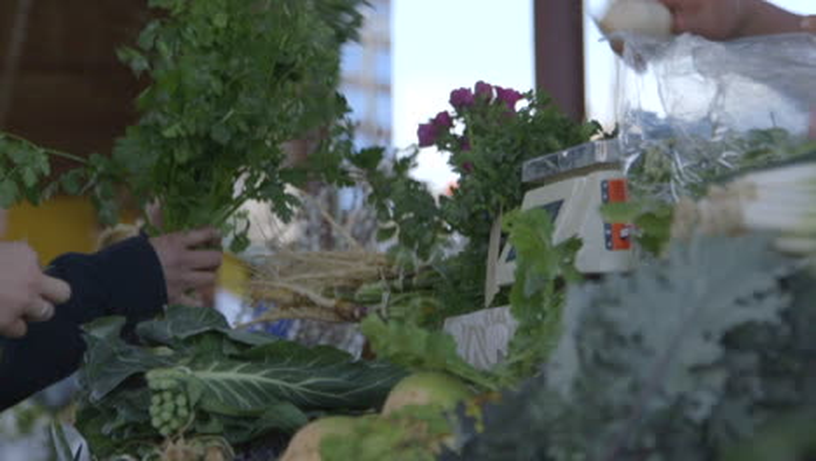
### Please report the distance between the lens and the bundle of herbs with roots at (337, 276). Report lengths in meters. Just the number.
2.21

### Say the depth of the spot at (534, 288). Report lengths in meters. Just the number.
1.48

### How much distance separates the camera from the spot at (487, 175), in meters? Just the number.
1.85

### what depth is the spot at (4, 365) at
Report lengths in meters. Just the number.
1.93

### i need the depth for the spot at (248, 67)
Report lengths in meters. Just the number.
1.92

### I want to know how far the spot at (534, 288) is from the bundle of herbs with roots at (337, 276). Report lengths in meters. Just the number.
0.76

